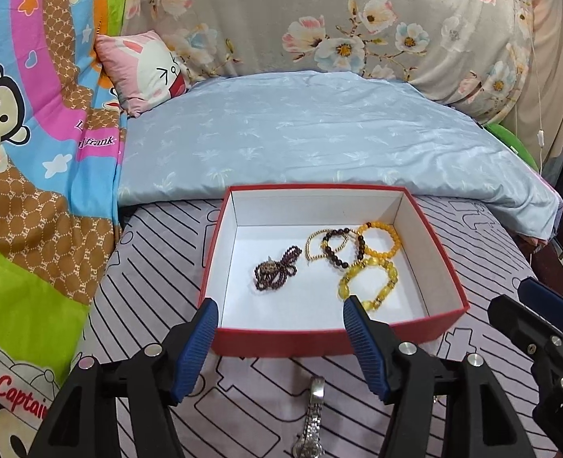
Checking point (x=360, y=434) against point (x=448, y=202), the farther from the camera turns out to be point (x=448, y=202).
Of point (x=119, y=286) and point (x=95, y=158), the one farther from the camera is point (x=95, y=158).
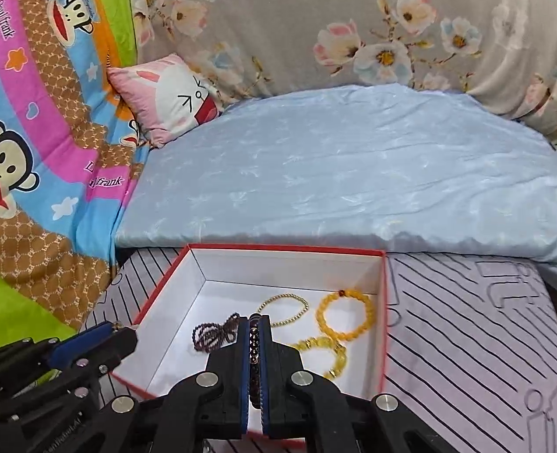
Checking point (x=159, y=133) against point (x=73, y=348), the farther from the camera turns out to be point (x=159, y=133).
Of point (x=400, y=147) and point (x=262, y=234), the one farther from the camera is point (x=400, y=147).
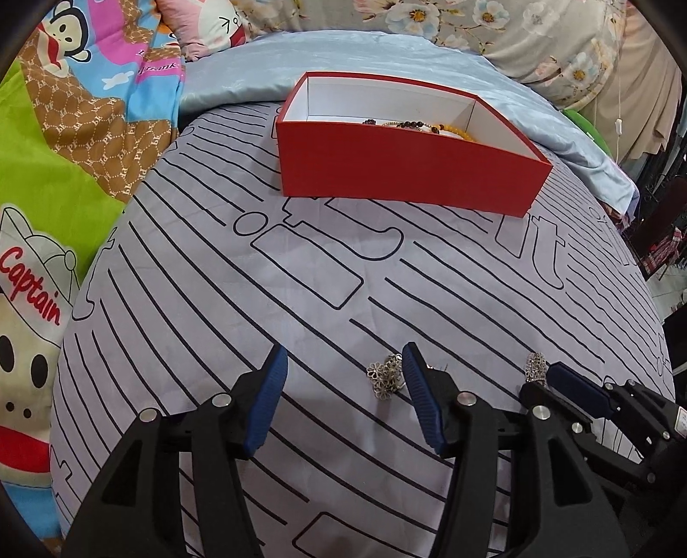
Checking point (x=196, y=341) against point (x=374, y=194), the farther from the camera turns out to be point (x=374, y=194).
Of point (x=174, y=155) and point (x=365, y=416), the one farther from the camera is point (x=174, y=155).
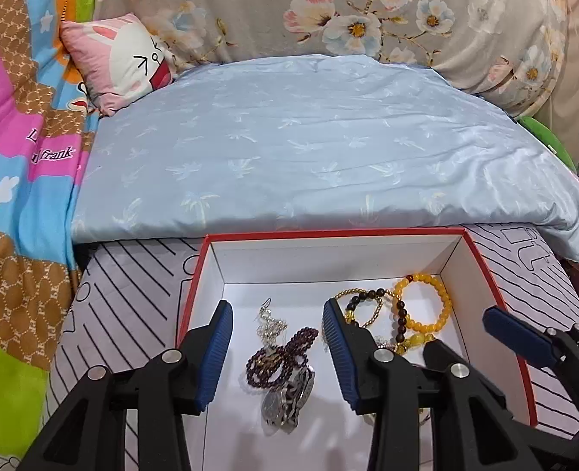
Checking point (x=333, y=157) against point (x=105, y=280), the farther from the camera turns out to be point (x=333, y=157).
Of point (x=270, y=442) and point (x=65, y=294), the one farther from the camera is point (x=65, y=294).
